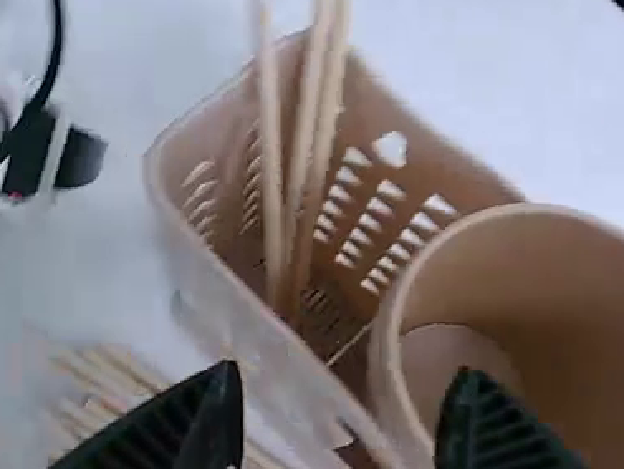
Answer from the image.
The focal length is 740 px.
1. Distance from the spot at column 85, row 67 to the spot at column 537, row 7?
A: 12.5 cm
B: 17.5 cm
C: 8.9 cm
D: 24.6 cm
D
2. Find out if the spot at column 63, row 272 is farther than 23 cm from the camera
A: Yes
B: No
A
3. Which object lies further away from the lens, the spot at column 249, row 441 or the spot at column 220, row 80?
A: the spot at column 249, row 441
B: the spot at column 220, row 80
B
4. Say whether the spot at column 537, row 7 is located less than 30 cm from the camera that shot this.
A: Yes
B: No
B
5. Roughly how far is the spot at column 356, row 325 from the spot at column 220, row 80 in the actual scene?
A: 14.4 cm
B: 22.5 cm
A
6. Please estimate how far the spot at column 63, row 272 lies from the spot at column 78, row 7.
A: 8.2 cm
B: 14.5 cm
B
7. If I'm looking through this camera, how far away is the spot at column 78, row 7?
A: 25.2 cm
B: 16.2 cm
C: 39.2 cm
C
